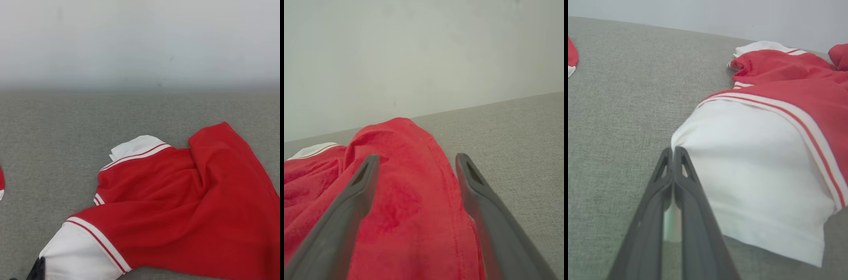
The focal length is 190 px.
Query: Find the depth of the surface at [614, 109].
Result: 16.5 cm
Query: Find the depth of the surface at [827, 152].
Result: 15.4 cm
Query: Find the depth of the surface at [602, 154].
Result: 13.5 cm
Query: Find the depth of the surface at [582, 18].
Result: 31.9 cm
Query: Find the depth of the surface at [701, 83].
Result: 22.6 cm
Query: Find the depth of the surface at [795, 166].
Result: 14.6 cm
